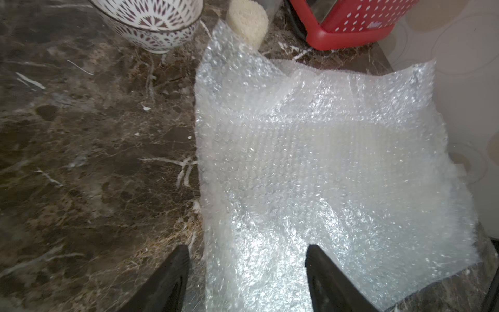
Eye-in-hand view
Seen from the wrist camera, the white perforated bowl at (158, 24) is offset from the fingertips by 11.3 cm to the left.
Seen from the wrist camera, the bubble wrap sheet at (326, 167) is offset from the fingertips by 10.9 cm to the right.
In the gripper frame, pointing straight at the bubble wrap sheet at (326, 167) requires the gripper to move down.
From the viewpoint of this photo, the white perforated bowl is 22.2 cm away.
